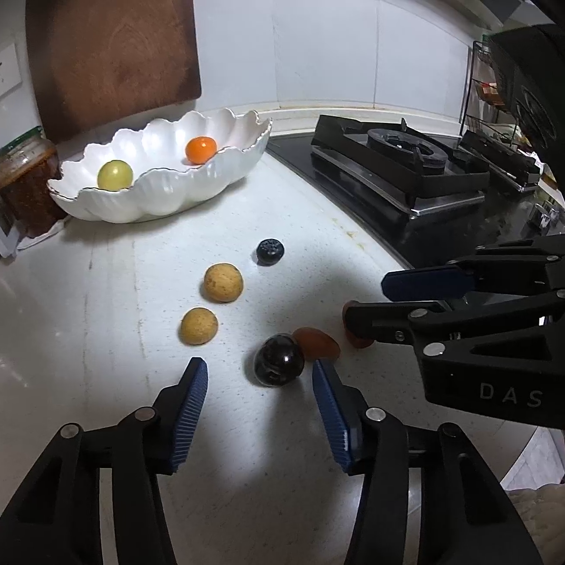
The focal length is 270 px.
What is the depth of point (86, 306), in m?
0.188
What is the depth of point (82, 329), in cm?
17.3
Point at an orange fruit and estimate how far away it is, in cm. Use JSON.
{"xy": [201, 150], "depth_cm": 31.0}
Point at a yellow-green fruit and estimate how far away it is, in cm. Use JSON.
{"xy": [116, 175], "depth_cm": 25.5}
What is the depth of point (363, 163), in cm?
26.2
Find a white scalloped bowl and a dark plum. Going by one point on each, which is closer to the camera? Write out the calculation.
White scalloped bowl: at (169, 185), depth ≈ 19.5 cm
Dark plum: at (278, 363), depth ≈ 12.8 cm
Comparison: 12.8 < 19.5
Answer: dark plum
